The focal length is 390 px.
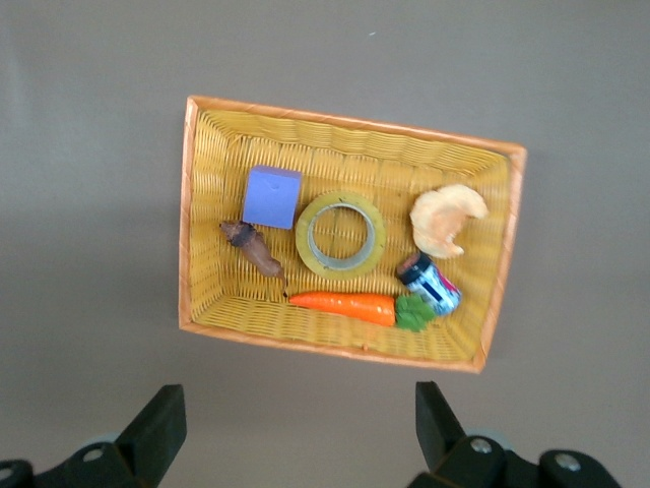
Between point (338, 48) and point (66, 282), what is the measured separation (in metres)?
0.484

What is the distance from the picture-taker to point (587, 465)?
0.093m

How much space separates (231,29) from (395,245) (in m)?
0.347

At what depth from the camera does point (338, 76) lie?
1.636ft

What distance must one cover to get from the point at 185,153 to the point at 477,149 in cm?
33.6

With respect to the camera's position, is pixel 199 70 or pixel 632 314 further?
pixel 632 314

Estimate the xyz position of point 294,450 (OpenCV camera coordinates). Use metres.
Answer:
(-0.050, 0.304, 0.579)

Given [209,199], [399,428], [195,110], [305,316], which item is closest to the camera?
[195,110]

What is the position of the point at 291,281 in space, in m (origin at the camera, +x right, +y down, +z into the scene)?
(-0.049, 0.049, 0.540)

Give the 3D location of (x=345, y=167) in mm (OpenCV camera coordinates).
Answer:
(24, -102, 510)

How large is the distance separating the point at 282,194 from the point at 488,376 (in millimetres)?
390

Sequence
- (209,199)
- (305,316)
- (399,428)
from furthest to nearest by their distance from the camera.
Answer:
(399,428), (305,316), (209,199)

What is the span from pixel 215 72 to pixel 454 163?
1.062 feet

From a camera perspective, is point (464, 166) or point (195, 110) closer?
point (195, 110)

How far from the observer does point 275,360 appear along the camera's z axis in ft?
1.832

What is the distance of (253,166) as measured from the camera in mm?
506

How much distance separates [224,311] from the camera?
517 millimetres

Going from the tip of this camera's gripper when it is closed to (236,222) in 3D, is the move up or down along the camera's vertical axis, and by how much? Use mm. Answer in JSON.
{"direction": "up", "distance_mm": 88}

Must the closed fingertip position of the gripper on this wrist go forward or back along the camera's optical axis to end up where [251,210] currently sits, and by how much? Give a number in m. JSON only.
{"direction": "forward", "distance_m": 0.305}

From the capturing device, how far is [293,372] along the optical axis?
0.561 meters

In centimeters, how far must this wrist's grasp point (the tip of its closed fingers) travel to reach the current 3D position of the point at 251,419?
46.2

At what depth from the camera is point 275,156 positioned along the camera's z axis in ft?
1.657

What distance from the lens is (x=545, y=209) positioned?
52.4 centimetres

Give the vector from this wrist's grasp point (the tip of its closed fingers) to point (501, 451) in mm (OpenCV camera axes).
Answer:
(56, -6, -62)

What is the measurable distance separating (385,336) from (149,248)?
0.340 meters

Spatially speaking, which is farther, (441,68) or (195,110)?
(441,68)

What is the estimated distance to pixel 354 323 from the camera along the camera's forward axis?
1.747ft
